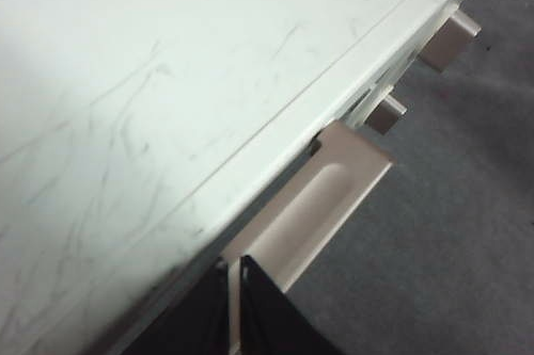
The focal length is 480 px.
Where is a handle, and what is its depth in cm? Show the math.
Pixel: (286, 235)
Opposite edges: (259, 213), (313, 258)
Size in the image = sqrt((313 - 259)^2 + (258 - 213)^2) = 70 px
Physical size: about 2.2 cm
Depth = focal length * physical size / size in the image = 480 * 2.2 / 70 = 15.1 cm
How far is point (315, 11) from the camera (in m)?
0.179
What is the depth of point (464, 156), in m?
0.419
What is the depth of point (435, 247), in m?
0.373
